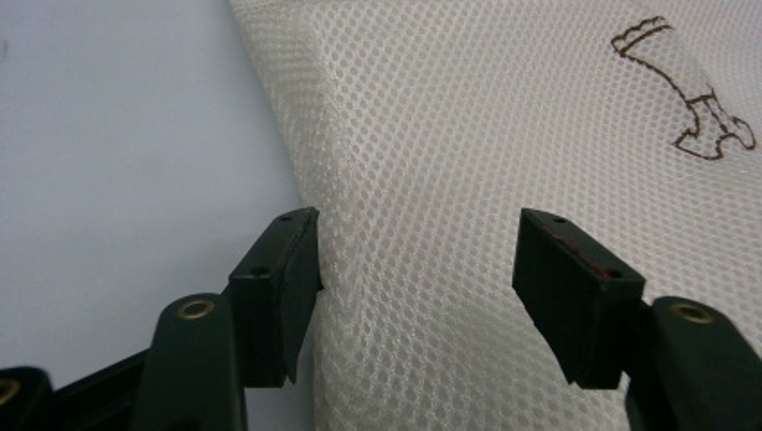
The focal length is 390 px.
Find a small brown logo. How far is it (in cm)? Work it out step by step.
Pixel: (646, 43)
Opposite edges: (628, 28), (722, 149)
Size in pixels = √((722 − 628)² + (149 − 28)²) = 153 px
Physical size ≈ 7.0 cm
Distance from the camera = focal length × physical size ÷ size in pixels = 390 × 7.0 ÷ 153 = 17.8 cm
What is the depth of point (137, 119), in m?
0.146
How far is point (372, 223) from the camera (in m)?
0.112
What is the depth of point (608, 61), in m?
0.183
